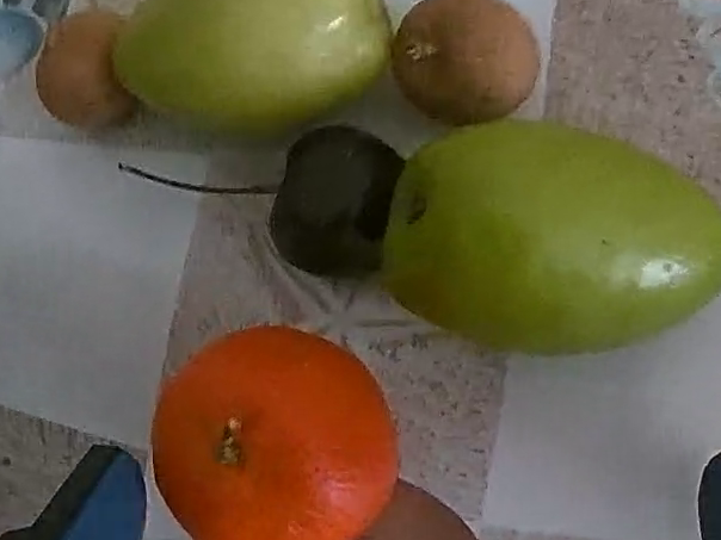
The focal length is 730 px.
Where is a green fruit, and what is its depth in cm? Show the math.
Position in the image: (536, 237)
Opposite edges: (533, 351), (588, 133)
Apparent size = √((588 - 533)² + (351 - 133)²) = 225 px
Actual size ≈ 3.4 cm
Depth = focal length · actual size / apparent size = 730 · 3.4 / 225 = 11.0 cm
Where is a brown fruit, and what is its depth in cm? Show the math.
Position in the image: (463, 44)
Opposite edges: (416, 106), (514, 9)
Apparent size = √((514 - 416)² + (106 - 9)²) = 138 px
Actual size ≈ 2.5 cm
Depth = focal length · actual size / apparent size = 730 · 2.5 / 138 = 13.2 cm
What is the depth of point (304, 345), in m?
0.112
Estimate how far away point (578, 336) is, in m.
0.108
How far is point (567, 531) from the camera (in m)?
0.122
